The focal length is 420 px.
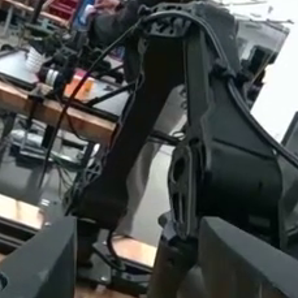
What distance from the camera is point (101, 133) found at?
1.60m

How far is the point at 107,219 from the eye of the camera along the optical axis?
63.5 cm

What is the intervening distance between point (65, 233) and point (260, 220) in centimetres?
24.1

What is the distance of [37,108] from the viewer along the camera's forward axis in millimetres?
1638

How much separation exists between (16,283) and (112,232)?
1.968 ft

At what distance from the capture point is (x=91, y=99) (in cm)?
180.8

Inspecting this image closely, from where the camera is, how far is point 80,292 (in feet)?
2.03

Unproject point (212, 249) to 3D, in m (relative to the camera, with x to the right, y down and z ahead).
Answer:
(0.014, 0.023, 0.096)

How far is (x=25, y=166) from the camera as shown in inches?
106.01

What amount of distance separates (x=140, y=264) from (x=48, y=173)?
83.61 inches

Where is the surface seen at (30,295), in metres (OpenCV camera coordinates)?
(-0.018, 0.023, 0.063)

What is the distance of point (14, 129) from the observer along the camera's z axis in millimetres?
2795

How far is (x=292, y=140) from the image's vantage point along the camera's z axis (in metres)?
2.48

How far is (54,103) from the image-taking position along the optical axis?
5.506ft

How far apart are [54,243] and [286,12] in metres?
5.26

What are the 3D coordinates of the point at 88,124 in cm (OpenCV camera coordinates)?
(-23.3, -9.4, 161.2)
